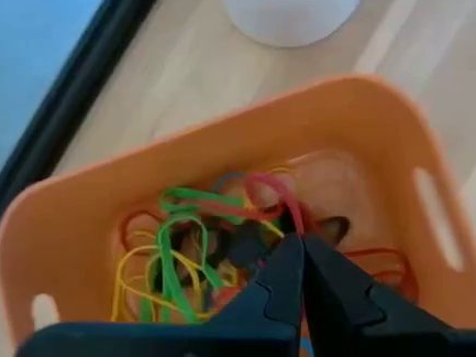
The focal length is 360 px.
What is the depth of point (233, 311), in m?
0.062
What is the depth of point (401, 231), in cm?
20.3
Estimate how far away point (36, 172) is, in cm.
24.1
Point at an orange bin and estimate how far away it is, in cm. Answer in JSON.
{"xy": [343, 129], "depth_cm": 19.3}
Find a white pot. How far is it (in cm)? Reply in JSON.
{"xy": [287, 15], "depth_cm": 20.1}
